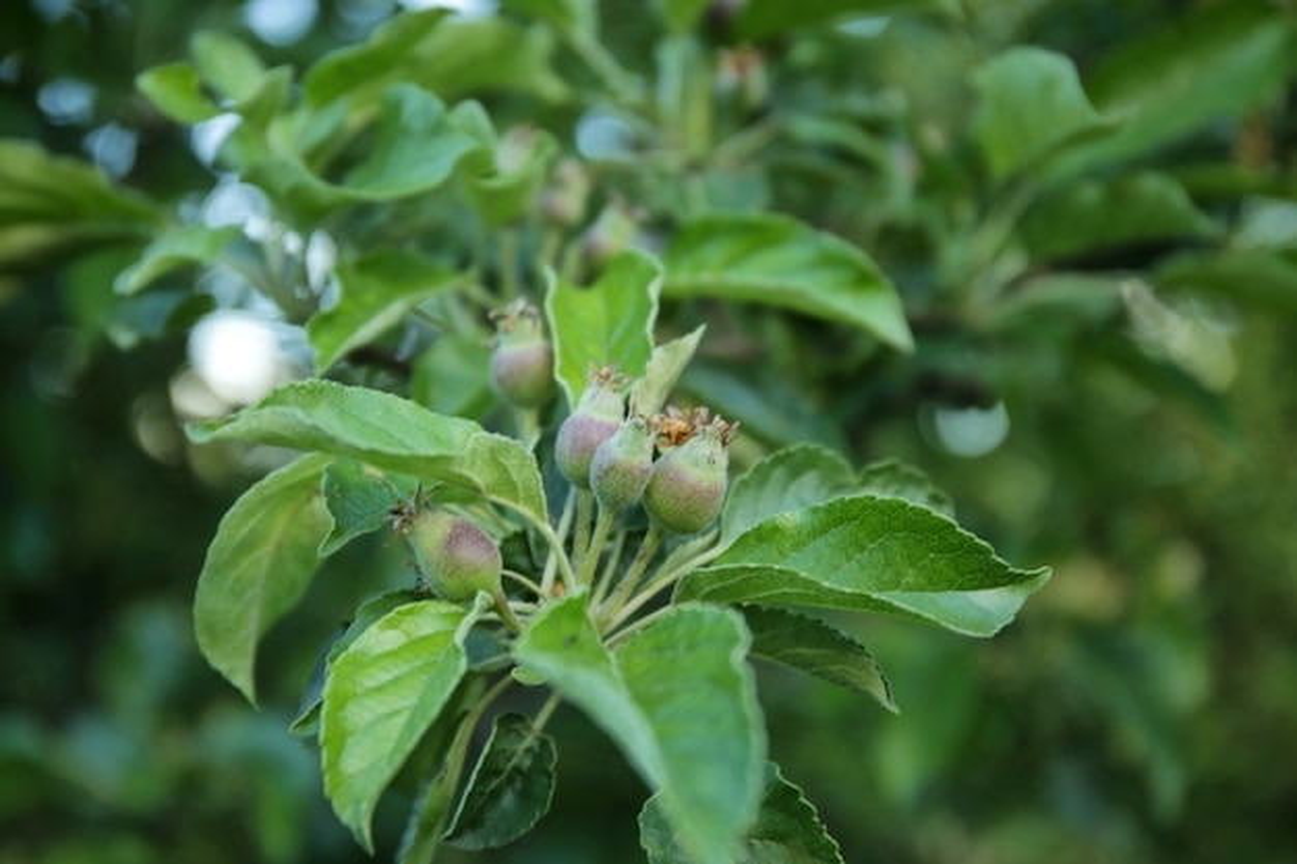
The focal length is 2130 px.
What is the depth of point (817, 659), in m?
0.359
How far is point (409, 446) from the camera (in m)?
0.329
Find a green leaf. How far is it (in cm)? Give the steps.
Pixel: (867, 566)
Edges: (688, 574), (1045, 579)
Apparent size = √((1045 - 688)² + (579 - 574)²) = 357 px
Real size ≈ 5.7 cm
Depth = focal length × real size / apparent size = 2130 × 5.7 / 357 = 34.0 cm
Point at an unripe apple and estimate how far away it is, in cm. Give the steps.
Pixel: (589, 425)
Edges: (566, 477), (614, 371)
Apparent size = √((614 - 566)² + (477 - 371)²) = 116 px
Real size ≈ 2.0 cm
Depth = focal length × real size / apparent size = 2130 × 2.0 / 116 = 36.7 cm
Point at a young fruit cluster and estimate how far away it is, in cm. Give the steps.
Pixel: (632, 463)
Edges: (564, 421), (724, 494)
Apparent size = √((724 - 564)² + (494 - 421)²) = 176 px
Real size ≈ 2.9 cm
Depth = focal length × real size / apparent size = 2130 × 2.9 / 176 = 35.1 cm
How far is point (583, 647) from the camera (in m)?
0.317
